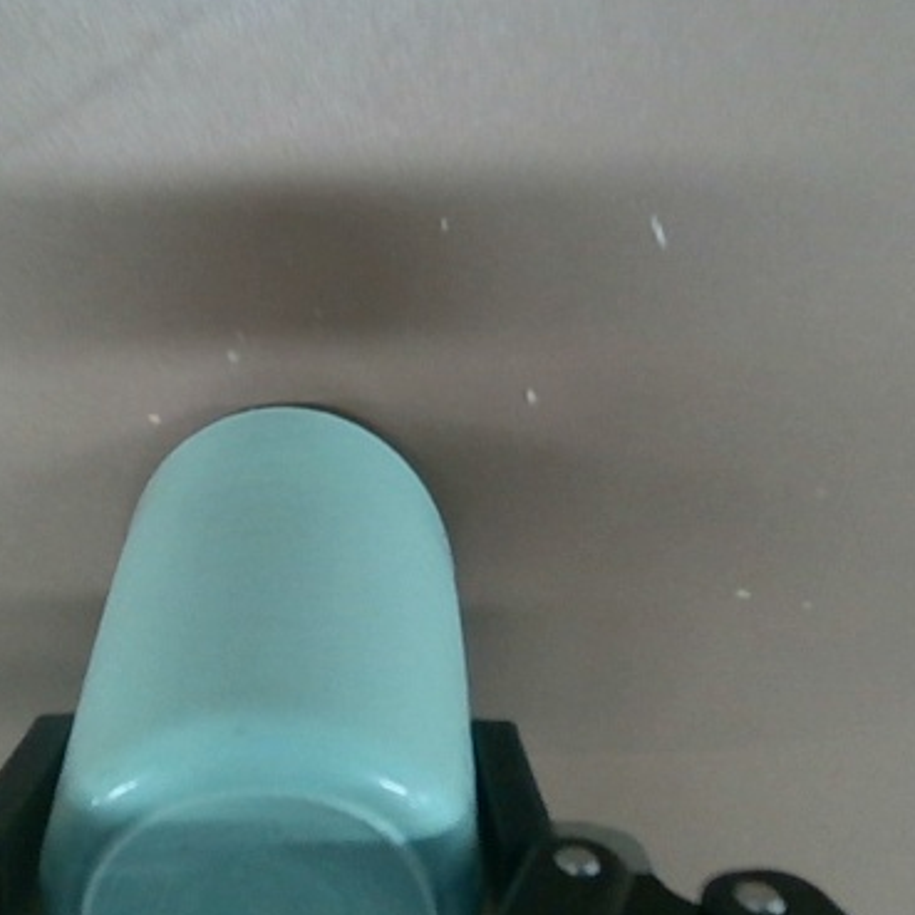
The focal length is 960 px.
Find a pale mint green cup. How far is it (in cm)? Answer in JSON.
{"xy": [259, 846], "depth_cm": 11.3}
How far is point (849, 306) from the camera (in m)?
0.184
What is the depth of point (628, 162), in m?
0.176
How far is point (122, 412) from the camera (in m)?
0.188
